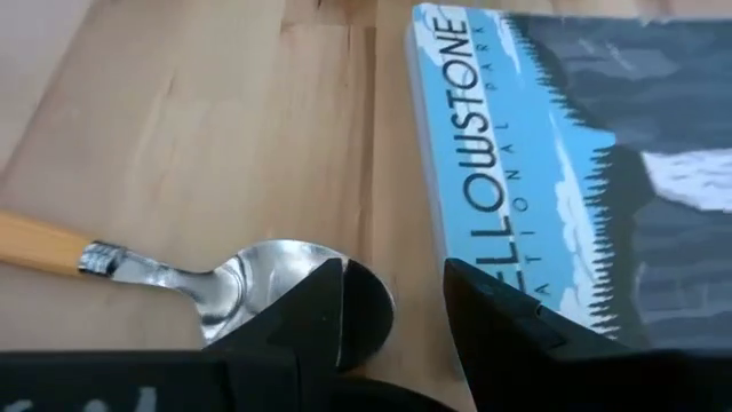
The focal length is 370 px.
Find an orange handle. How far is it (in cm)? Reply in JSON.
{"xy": [39, 246], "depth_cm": 12.0}
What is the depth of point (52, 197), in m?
0.13
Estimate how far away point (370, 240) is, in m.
0.13
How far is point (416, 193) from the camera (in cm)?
13.9
